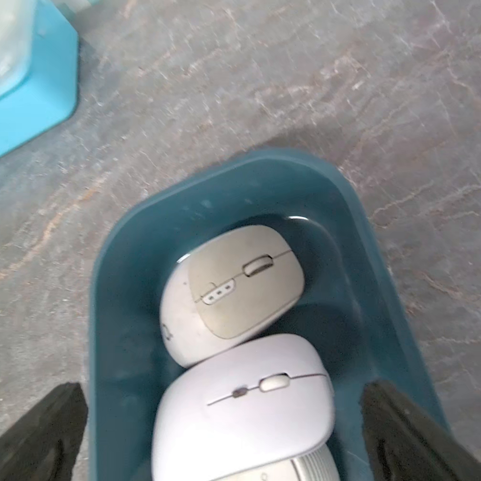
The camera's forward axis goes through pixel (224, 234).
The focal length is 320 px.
Q1. Roughly where is the mouse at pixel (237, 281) relative to the camera, in cm? Use x right, y down, z forward for the axes and give x, y, z.
A1. 0.9, 3.1, 19.1

